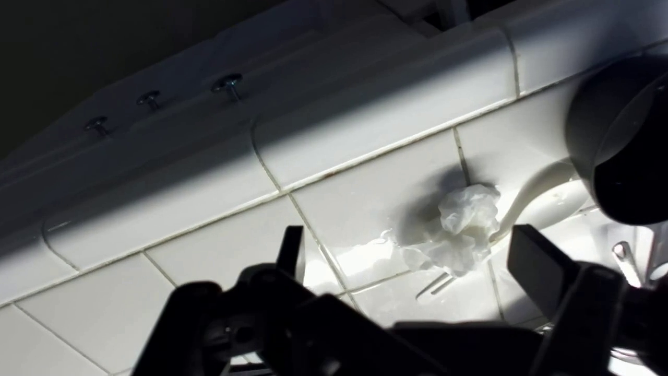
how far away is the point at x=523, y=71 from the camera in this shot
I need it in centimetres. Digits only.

21.7

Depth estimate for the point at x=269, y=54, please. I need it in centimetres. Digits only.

45.1

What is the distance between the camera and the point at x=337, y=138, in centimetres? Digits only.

22.9

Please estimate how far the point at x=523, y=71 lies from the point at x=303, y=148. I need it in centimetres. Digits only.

13.3

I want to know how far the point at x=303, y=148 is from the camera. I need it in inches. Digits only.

9.1

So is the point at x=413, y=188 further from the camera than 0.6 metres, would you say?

no

